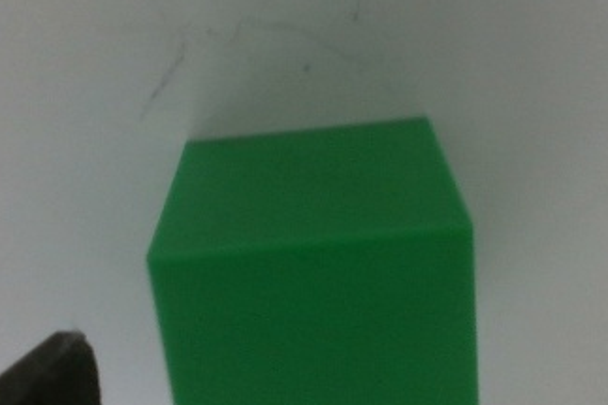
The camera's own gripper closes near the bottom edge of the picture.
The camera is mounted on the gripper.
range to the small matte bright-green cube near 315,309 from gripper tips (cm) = 1.5
